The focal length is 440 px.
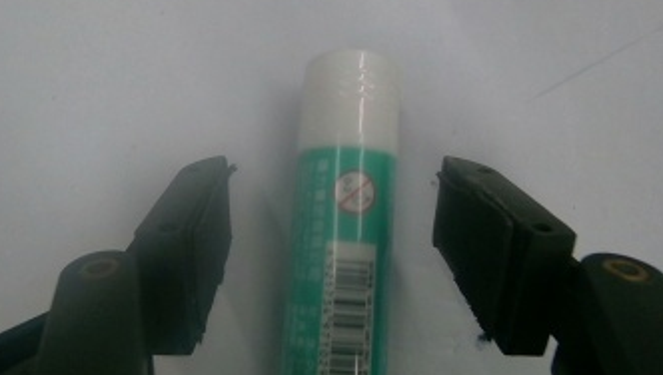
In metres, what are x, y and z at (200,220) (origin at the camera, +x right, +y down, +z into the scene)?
(-0.023, 0.006, 0.074)

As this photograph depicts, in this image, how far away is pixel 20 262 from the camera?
0.104 metres

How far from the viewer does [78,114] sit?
4.48 inches

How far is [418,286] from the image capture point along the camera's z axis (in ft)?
0.408

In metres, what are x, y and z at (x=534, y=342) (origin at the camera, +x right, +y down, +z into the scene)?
(0.035, 0.027, 0.078)

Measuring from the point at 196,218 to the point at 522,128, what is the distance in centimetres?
11.0

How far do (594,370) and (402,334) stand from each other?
6.3 centimetres

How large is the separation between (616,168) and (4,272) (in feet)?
0.591

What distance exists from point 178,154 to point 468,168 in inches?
2.96

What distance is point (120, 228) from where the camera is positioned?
111 millimetres

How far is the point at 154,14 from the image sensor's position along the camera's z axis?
0.124 metres

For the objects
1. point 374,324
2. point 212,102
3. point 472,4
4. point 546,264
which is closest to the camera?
point 546,264

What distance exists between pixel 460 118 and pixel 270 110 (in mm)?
59

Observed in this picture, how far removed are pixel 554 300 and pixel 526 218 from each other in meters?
0.014

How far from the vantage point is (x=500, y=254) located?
0.256 feet

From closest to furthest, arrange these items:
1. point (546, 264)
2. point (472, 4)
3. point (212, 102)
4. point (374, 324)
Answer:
point (546, 264)
point (374, 324)
point (212, 102)
point (472, 4)

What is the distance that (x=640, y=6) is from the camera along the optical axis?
0.526 ft

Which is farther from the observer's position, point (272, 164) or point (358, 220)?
point (272, 164)

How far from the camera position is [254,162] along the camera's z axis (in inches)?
4.79

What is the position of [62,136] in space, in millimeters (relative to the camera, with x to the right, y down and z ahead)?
(-73, -14, 112)

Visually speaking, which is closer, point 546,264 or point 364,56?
point 546,264

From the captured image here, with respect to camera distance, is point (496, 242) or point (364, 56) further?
point (364, 56)

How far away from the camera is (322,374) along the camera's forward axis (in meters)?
0.092
